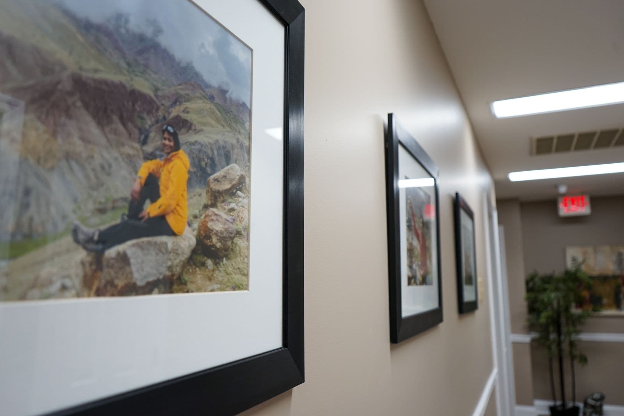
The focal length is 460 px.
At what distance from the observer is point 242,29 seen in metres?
0.59

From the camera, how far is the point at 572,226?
246 inches

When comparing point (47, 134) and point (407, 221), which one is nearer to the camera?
point (47, 134)

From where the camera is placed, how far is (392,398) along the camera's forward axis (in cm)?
114

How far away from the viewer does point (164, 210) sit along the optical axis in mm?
433

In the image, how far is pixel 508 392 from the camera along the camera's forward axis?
4.99 metres

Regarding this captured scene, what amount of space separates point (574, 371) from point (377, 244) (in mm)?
6037

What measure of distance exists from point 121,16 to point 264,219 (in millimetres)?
296

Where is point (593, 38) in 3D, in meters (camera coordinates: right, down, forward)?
(1.34, -0.80, 2.16)

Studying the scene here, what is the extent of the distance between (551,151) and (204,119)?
4.11 meters

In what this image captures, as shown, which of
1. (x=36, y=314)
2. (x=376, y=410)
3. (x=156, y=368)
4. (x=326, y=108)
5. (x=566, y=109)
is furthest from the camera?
(x=566, y=109)

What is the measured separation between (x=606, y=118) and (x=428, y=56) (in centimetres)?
195

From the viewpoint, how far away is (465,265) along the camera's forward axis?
2408 millimetres

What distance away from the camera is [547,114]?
3.11 metres

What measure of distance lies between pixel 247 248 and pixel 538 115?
3.13m

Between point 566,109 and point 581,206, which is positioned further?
point 581,206

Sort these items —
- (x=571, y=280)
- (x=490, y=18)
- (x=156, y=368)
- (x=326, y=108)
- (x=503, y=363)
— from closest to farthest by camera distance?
(x=156, y=368) → (x=326, y=108) → (x=490, y=18) → (x=503, y=363) → (x=571, y=280)

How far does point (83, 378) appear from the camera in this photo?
0.34 m

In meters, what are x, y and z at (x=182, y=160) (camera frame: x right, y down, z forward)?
(-0.13, -0.05, 0.46)

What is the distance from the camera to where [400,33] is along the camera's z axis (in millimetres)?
1503

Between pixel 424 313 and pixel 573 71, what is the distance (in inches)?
74.3

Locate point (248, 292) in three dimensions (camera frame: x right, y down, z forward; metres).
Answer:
(-0.08, 0.10, 0.56)

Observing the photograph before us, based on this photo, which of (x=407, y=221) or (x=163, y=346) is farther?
(x=407, y=221)
